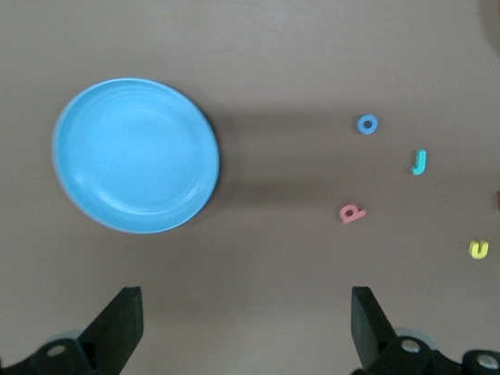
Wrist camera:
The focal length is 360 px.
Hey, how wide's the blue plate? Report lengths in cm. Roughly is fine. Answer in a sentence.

The blue plate measures 20cm across.

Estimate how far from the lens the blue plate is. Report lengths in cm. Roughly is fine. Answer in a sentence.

The blue plate is at a depth of 45cm.

